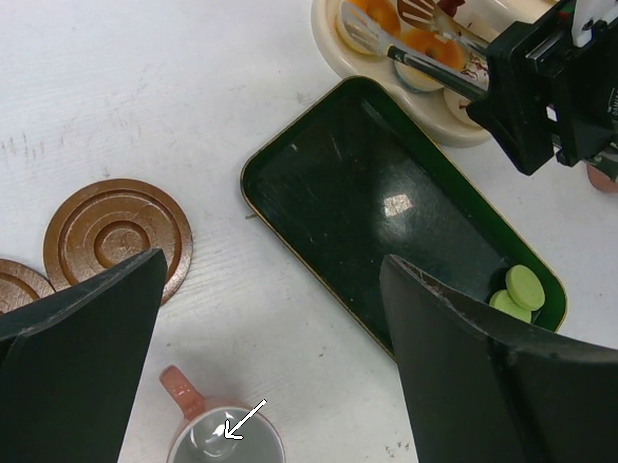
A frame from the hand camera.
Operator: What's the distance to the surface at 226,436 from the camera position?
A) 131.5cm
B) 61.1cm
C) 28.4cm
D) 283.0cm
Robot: C
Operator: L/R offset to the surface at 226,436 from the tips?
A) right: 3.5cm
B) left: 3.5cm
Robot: B
